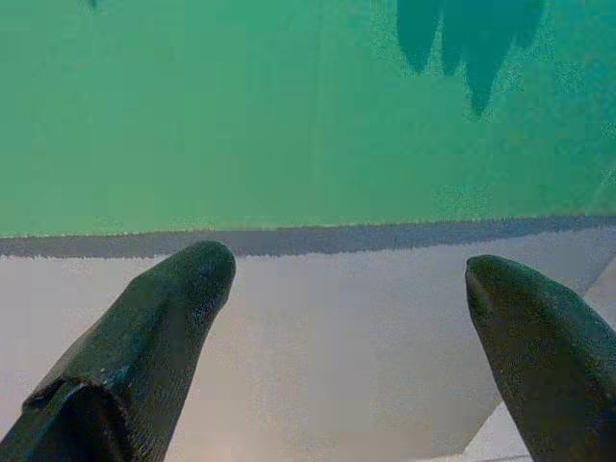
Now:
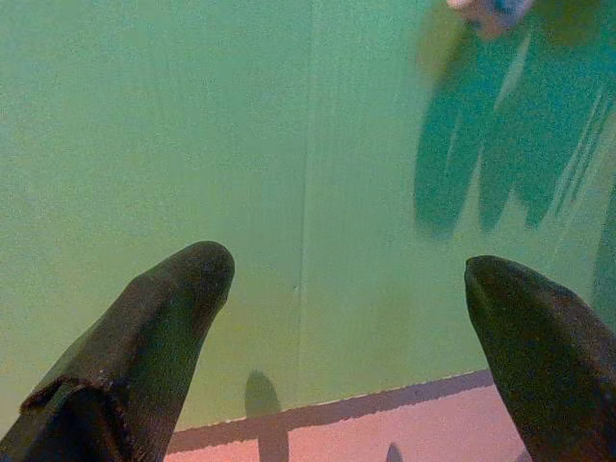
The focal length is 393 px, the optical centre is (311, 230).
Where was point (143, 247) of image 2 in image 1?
[248, 76]
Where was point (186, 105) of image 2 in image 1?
out of view
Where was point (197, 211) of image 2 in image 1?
[281, 55]
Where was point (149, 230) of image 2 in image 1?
[253, 64]
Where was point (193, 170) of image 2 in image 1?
[282, 27]
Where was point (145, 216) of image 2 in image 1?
[252, 54]
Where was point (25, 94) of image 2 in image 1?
out of view
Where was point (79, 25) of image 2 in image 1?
out of view
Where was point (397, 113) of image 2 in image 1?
out of view
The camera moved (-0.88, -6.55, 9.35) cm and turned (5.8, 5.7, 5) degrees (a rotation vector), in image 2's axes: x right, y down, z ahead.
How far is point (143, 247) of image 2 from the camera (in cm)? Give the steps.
In image 1: (248, 76)
Lens distortion: small
With the camera's turn undone = (248, 76) rotated by (-5.8, -5.7, -5) degrees = (198, 125)
Shift in y = 125 - 247 = -122 px
Pixels from centre = 125 - 230 = -105 px
Depth = (focal length * move down - pixels from centre * move ahead) / shift = (393 * (-6.55) - (-105) * 9.35) / (-122) = (-2574.15 - (-981.75)) / (-122) = -1592.4 / (-122) = 13.1 cm
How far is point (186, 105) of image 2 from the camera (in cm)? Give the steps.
In image 1: out of view, so can't triangulate
Depth: about 10.8 cm
